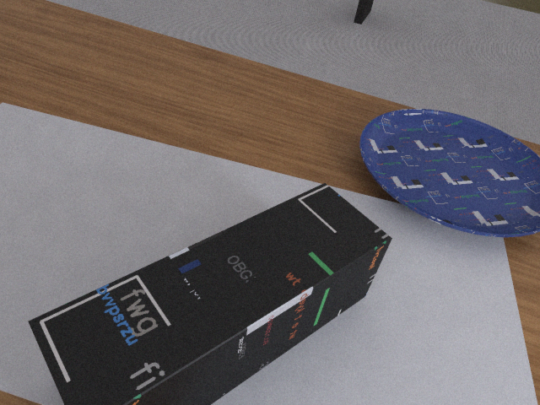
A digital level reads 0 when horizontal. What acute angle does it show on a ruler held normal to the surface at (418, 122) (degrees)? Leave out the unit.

66

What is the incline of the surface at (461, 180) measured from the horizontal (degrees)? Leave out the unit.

0

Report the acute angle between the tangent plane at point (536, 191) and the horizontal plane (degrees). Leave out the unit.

20

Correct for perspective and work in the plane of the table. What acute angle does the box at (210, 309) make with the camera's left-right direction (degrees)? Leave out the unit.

38

